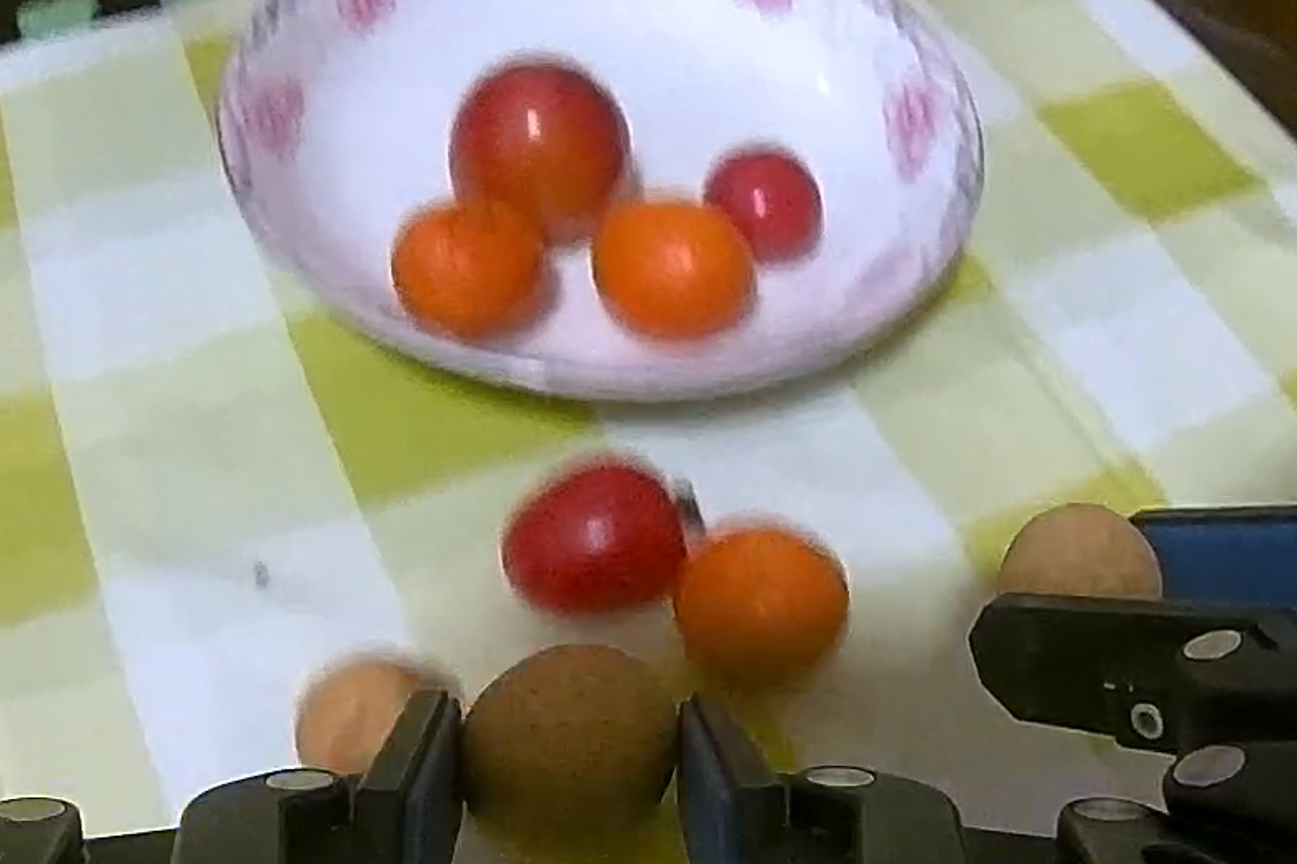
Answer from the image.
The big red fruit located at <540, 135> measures 1.5 inches across.
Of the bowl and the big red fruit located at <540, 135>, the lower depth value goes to the big red fruit.
